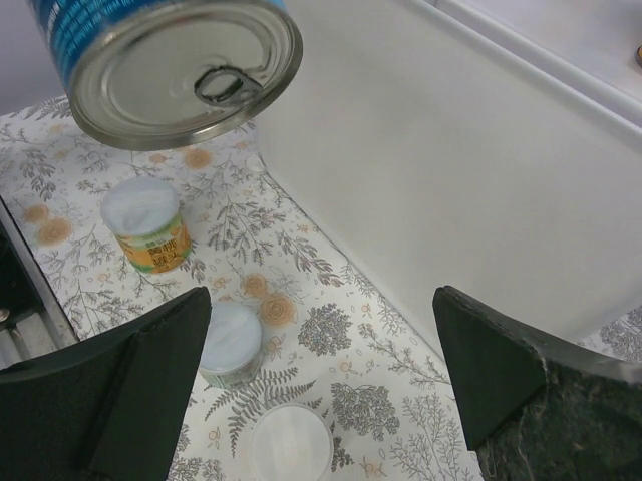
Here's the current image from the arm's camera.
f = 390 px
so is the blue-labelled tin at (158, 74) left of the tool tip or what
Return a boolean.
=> true
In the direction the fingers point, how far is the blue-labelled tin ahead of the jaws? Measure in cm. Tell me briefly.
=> 4.0cm from the fingertips.
